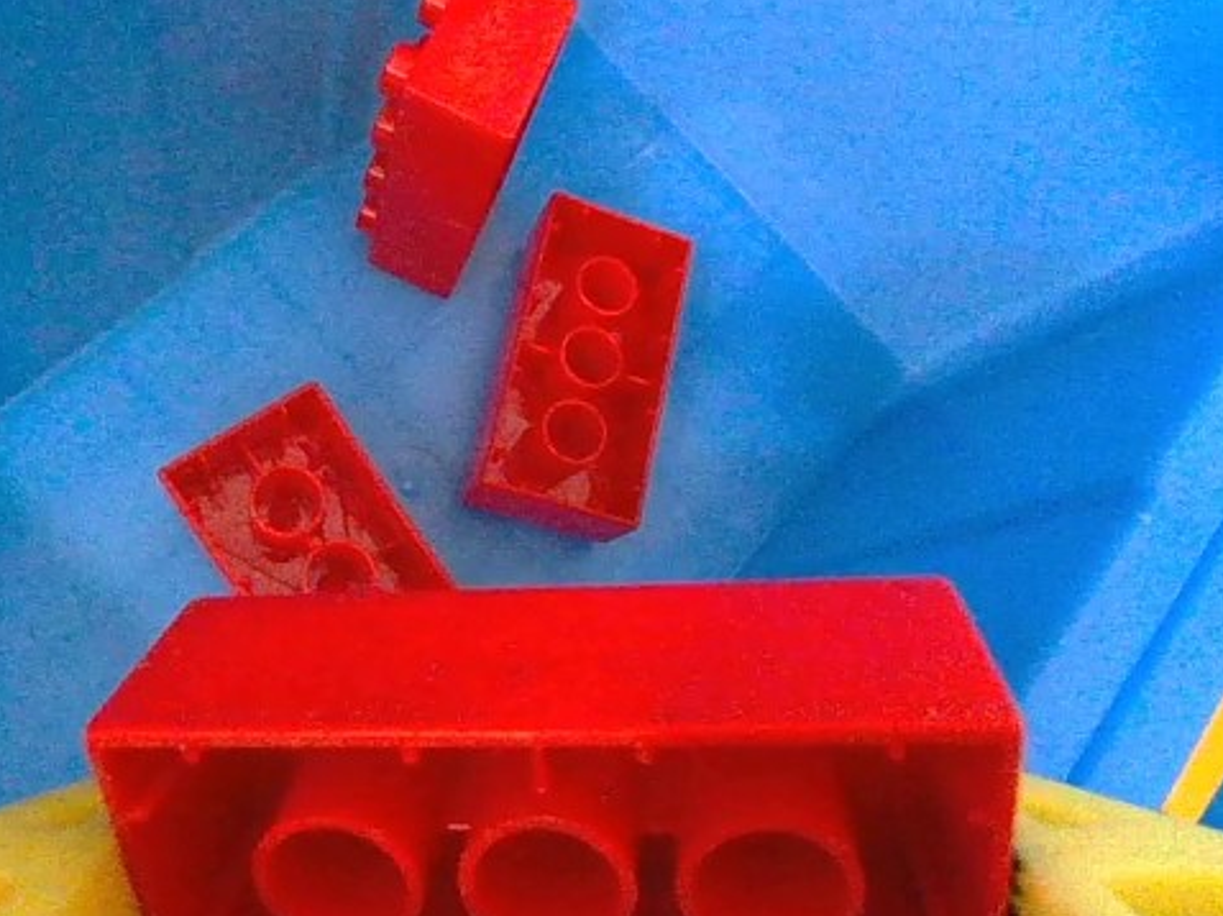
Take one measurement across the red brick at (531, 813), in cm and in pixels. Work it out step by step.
Actual size ≈ 6.2 cm
Opposite edges: (111, 813), (1014, 813)
Apparent size = 1014 - 111 = 903 px
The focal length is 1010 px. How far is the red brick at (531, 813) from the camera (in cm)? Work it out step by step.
Depth = focal length * actual size / apparent size = 1010 * 6.2 / 903 = 6.9 cm
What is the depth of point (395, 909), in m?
0.074
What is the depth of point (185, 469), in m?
0.176
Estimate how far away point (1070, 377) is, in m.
0.163
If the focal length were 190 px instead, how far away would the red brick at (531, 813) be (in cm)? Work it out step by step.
Depth = focal length * actual size / apparent size = 190 * 6.2 / 903 = 1.3 cm
